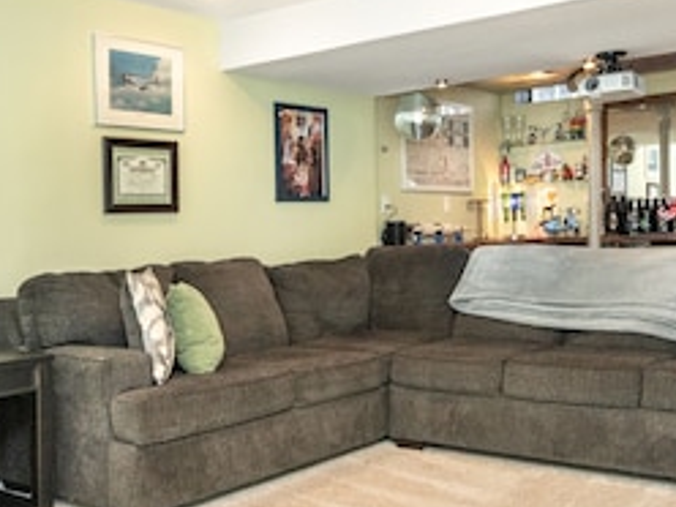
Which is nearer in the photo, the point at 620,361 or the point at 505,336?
the point at 620,361

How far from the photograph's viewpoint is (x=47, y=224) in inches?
158

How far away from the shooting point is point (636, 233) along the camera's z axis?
6.14m

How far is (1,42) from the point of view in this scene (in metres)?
3.80

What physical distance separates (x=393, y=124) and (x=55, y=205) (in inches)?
100

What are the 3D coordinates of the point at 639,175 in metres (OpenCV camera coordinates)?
(2.32, -0.60, 6.88)

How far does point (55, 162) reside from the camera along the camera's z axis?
402cm

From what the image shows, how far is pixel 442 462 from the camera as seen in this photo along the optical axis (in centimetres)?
392

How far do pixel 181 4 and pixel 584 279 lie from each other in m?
2.34

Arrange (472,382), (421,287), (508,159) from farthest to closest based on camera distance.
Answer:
(508,159)
(421,287)
(472,382)

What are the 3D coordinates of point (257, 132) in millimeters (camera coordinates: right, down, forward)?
(-432, -667, 4954)

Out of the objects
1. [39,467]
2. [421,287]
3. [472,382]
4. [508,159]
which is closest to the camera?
[39,467]

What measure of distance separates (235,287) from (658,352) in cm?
193

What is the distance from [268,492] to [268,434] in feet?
0.71

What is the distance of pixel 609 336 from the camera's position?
412 centimetres

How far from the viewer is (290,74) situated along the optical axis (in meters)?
4.89

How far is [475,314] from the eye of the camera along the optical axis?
182 inches

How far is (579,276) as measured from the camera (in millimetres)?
4341

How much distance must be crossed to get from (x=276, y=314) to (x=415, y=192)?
77.7 inches

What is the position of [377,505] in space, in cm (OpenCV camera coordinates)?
(15, 91, 336)

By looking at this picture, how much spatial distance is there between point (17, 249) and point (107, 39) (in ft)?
3.44
